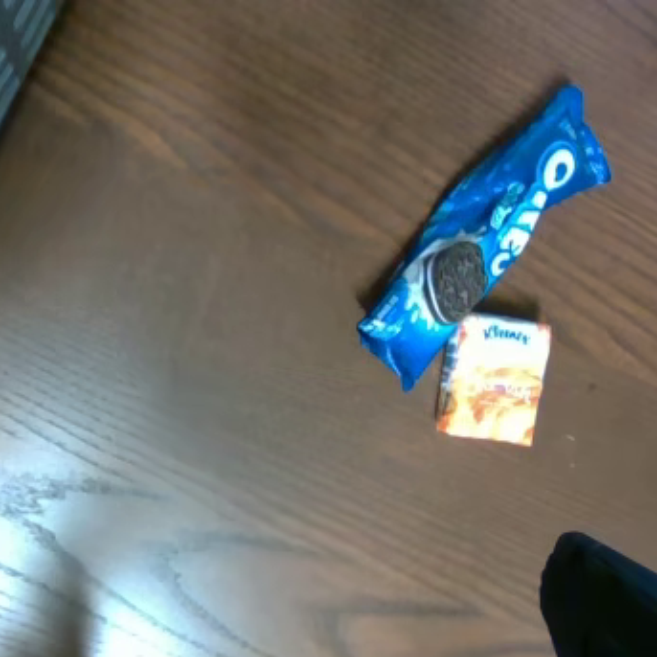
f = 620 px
Does the robot need to move its hand up or down, as its camera sees things, to point at the packet at (548, 165)?
A. down
B. up
-> B
How far should the hand move laterally to line up with the packet at (548, 165)?
A. right: 0.167 m
B. left: 0.167 m
-> A
